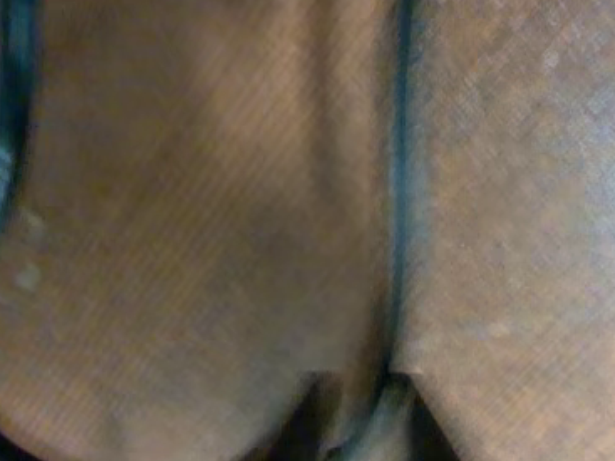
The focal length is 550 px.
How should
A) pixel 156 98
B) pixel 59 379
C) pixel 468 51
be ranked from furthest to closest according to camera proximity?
pixel 59 379, pixel 156 98, pixel 468 51

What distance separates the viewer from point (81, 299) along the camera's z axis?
142 millimetres

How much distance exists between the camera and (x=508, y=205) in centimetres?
10.4

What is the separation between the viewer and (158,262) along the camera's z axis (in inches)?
5.22

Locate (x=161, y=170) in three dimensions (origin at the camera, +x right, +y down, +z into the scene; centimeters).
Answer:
(-3.2, -1.4, 12.6)

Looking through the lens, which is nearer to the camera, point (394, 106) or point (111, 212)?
point (394, 106)

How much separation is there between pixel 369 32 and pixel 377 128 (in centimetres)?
1.9

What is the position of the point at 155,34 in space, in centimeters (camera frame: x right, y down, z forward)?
(-3.2, -4.2, 11.9)

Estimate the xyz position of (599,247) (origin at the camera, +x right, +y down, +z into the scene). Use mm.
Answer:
(57, 3, 100)

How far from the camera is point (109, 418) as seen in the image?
0.149 meters

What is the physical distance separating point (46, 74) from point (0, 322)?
0.221ft

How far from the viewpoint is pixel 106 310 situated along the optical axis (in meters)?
0.141

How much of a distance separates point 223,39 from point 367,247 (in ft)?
0.173

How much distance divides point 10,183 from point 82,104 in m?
0.030

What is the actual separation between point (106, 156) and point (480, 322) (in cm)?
9.2

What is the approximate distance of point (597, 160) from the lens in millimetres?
96

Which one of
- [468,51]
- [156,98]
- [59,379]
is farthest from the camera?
[59,379]

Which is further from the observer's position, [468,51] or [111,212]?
[111,212]

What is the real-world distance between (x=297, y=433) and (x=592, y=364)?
0.221 feet

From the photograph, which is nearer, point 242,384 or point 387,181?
point 387,181

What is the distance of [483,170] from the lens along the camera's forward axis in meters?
0.104

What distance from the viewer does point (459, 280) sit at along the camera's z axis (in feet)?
0.362

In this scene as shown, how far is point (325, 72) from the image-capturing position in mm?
109
